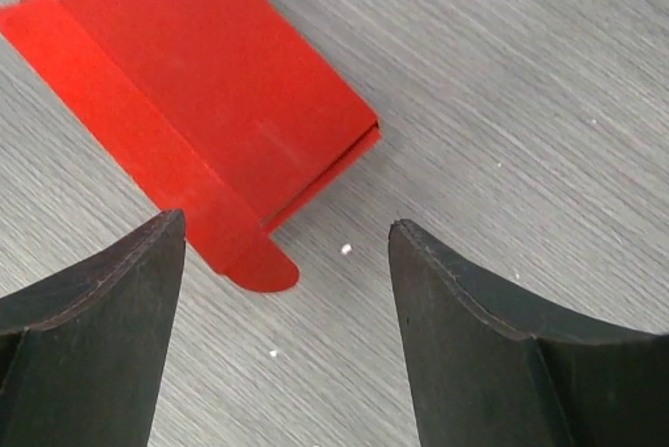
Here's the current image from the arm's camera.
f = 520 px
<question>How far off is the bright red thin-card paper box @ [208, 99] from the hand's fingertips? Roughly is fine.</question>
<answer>Close to 72 mm.</answer>
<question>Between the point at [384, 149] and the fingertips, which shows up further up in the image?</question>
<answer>In the image, the point at [384, 149] appears further up.</answer>
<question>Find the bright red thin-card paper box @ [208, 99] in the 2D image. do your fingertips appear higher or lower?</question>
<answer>In the 2D image, the fingertips appear lower than the bright red thin-card paper box @ [208, 99].</answer>
